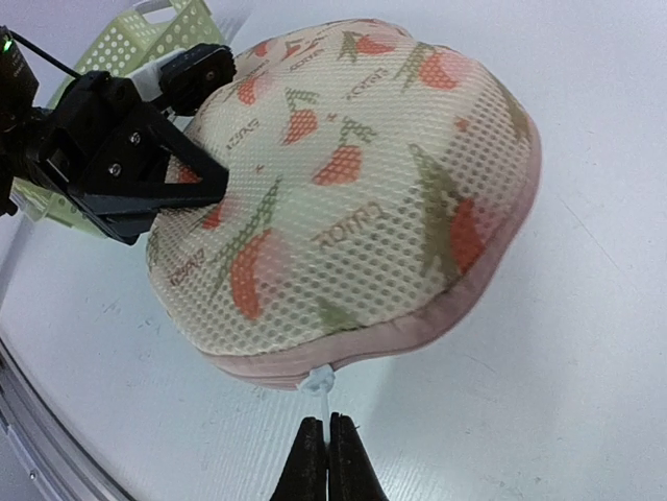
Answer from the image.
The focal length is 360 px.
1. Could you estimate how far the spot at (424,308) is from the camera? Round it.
Approximately 10 cm.
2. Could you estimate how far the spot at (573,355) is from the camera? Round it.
Approximately 16 cm.
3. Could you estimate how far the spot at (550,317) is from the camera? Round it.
Approximately 18 cm.
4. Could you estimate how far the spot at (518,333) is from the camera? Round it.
Approximately 18 cm.
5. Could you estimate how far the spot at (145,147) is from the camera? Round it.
Approximately 18 cm.
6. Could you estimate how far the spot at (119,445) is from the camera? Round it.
Approximately 24 cm.
